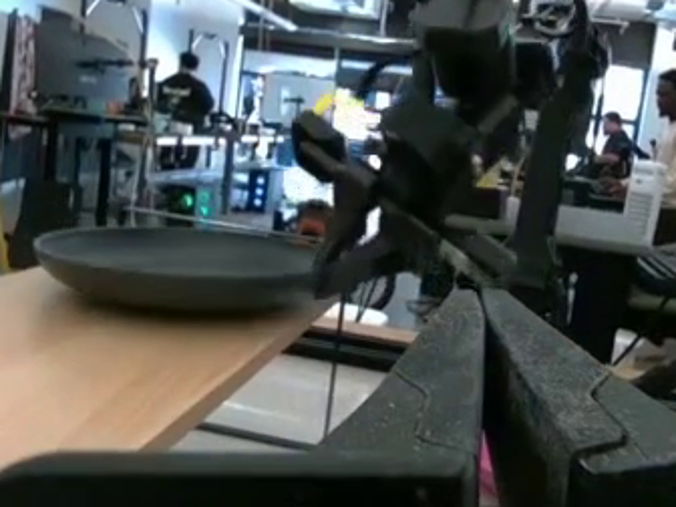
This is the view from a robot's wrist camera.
### Distance of the point at (630, 457) from the lens? Answer in a sentence.
The point at (630, 457) has a depth from the camera of 0.055m.

### which is nearer, the point at (636, 373) or the point at (278, 268)
Answer in a sentence.
Comparing the point at (636, 373) and the point at (278, 268), the smaller distance from the camera belongs to the point at (278, 268).

### Judging from the image, how far is the point at (272, 186) from the point at (630, 457)? Answer in a sentence.
distance from the point at (272, 186) to the point at (630, 457) is roughly 4.987m

### Distance of the point at (320, 77) from camera < 2m?
no

